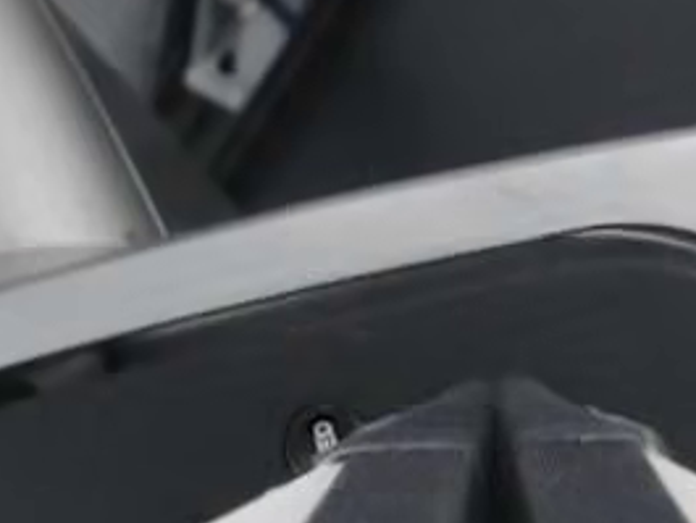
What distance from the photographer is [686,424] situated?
16.5 centimetres

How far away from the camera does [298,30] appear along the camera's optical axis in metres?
0.50

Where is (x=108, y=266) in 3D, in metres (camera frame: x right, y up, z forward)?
(-0.025, -0.001, 0.179)

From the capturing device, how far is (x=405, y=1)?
509 millimetres

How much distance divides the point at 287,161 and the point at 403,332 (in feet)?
1.12

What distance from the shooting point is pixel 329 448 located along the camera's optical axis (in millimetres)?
168

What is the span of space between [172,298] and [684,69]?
1.085 feet

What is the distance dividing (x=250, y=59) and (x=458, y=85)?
61 millimetres

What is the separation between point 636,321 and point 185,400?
4.6 cm

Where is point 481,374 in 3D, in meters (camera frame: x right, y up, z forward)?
(0.013, -0.011, 0.168)

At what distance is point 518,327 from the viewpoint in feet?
0.56

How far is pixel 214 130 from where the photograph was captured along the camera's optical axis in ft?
1.63

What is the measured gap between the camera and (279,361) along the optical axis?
171 mm

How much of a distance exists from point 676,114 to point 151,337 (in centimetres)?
32.9

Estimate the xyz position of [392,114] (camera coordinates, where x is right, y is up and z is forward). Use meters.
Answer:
(0.013, 0.044, 0.503)

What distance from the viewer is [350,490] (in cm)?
9.6

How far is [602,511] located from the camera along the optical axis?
0.09 m
